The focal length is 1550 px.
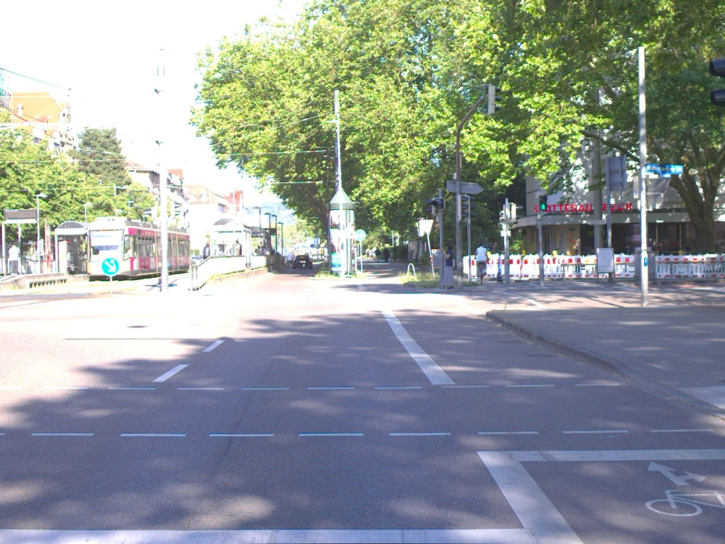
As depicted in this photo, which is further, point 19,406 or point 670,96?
point 670,96

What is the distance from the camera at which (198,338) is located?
88.4 feet

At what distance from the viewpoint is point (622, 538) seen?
827 centimetres

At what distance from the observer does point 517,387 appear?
16.7m

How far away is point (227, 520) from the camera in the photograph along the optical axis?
8786 millimetres

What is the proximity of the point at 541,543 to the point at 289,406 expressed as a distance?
6979mm

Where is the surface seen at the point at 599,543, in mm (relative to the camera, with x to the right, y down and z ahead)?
(1243, 1418, 8159)

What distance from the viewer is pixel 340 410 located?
14.5 meters

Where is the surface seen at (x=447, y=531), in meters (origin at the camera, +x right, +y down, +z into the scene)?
(0.46, 1.41, 8.48)

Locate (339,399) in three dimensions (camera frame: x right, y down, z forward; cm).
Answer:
(-23, 126, 1549)

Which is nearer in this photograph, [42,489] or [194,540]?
[194,540]

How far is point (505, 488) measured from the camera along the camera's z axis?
9.94 meters

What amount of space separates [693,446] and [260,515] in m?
4.22

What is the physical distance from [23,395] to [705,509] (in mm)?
8565

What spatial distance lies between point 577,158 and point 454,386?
62.6 m

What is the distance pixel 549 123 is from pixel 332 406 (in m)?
54.4

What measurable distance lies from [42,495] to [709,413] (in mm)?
6741

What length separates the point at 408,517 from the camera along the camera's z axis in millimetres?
8878

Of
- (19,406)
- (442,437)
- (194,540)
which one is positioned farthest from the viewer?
(19,406)

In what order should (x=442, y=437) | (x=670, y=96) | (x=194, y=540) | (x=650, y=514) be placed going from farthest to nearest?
(x=670, y=96), (x=442, y=437), (x=650, y=514), (x=194, y=540)

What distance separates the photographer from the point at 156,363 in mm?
20524

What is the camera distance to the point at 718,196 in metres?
74.0

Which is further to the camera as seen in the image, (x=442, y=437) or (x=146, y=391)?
(x=146, y=391)
